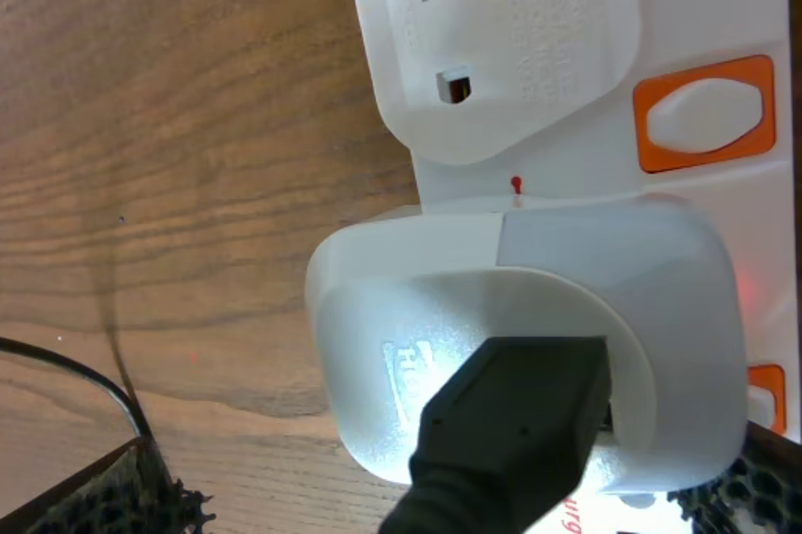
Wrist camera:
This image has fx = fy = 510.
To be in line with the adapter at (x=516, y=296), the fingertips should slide 1.6 centimeters to the right.
